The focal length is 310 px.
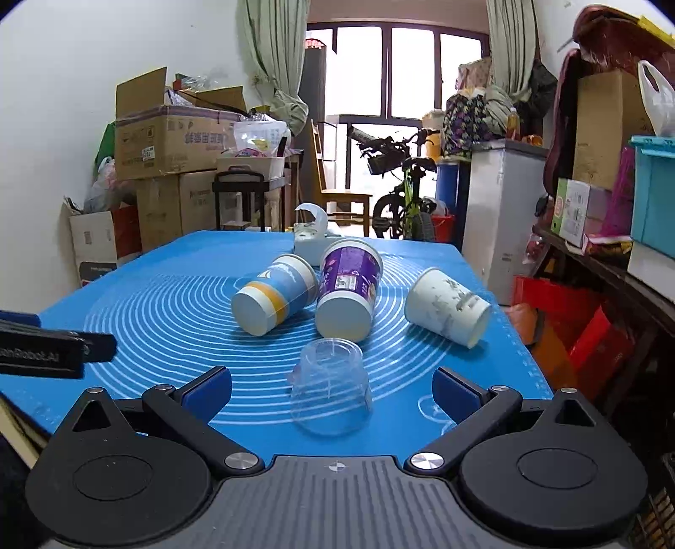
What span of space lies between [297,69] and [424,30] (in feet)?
6.092

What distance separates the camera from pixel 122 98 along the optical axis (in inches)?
27.84

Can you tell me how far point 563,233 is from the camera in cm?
86.8

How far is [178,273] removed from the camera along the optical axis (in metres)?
0.486

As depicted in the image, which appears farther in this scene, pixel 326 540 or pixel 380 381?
pixel 380 381

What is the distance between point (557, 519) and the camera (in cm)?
3.2

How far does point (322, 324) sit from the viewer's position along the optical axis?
0.300 metres

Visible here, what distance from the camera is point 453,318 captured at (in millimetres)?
291

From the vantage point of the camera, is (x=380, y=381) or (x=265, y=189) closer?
(x=380, y=381)

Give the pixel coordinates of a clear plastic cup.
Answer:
(330, 387)

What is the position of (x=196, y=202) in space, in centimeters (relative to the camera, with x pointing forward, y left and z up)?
(96.1, 48.0, 31.6)

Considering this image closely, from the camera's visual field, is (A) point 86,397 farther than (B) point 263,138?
No

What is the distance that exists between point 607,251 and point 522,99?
4.515 feet

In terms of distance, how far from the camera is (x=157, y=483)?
0.044 m

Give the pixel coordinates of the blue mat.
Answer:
(168,304)

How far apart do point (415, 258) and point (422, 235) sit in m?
0.257

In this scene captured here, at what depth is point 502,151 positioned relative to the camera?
1190 mm

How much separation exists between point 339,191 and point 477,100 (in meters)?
1.135

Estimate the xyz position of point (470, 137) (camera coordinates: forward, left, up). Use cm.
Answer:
(175.2, -86.3, 104.0)
